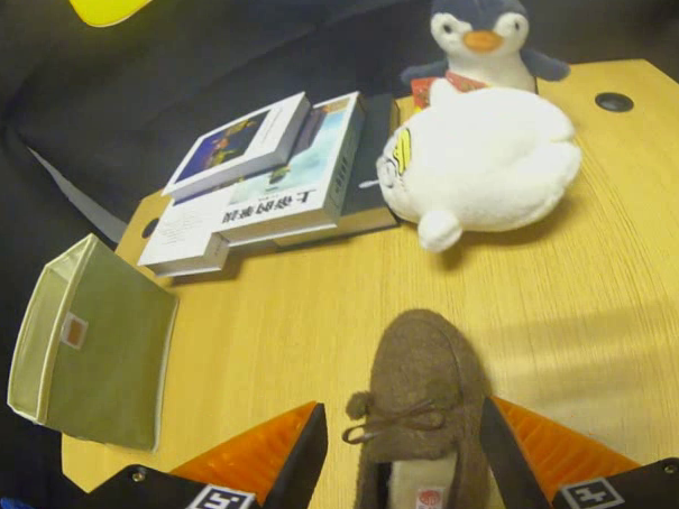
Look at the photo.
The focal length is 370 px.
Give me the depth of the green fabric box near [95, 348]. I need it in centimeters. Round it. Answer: Approx. 36 centimeters
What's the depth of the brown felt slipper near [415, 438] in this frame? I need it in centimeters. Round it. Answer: Approx. 20 centimeters
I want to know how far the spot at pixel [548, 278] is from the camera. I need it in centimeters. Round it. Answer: Approx. 29 centimeters
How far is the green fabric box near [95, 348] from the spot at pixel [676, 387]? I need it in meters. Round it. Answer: Approx. 0.58 meters
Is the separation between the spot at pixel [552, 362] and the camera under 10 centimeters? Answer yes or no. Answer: No
